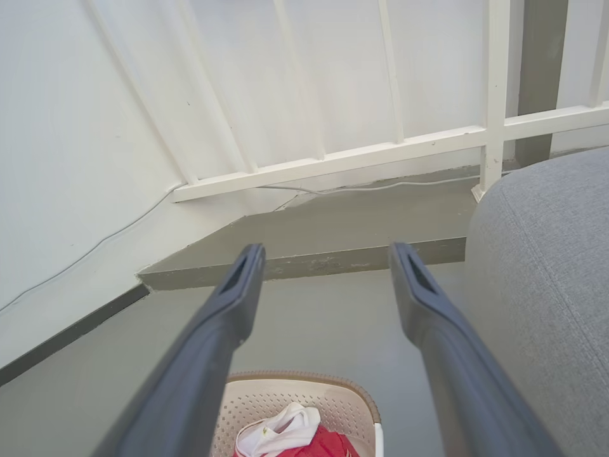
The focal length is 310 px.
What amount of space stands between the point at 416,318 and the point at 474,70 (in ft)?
3.072

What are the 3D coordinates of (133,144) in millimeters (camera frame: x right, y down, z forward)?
(-450, -221, 821)

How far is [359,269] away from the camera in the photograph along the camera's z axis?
2.534ft

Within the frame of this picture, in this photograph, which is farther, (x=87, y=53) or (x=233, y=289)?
(x=87, y=53)

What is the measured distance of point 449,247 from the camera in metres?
0.685

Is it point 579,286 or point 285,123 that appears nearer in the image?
point 579,286

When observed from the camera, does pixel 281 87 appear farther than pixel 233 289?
Yes

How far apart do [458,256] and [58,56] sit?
100.9 cm

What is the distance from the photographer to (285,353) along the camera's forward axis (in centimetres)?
65.4

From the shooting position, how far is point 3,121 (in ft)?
2.184

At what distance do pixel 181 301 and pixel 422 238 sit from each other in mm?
676

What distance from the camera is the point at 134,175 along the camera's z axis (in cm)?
84.5

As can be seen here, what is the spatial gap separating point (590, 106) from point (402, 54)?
444 mm

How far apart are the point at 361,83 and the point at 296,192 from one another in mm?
400

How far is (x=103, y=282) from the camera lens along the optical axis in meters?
0.897

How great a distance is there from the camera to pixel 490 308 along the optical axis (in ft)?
1.171

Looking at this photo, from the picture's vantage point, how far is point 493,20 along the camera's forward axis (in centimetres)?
54.3

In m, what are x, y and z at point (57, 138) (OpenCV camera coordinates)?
(-0.585, -0.214, 0.730)

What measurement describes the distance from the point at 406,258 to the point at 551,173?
0.356 m

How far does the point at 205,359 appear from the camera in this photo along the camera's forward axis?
67mm

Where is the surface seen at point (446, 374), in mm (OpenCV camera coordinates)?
(31, 32, 66)

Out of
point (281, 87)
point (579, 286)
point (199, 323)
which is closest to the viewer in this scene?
point (199, 323)

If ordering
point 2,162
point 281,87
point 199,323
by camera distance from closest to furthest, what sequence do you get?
point 199,323, point 2,162, point 281,87
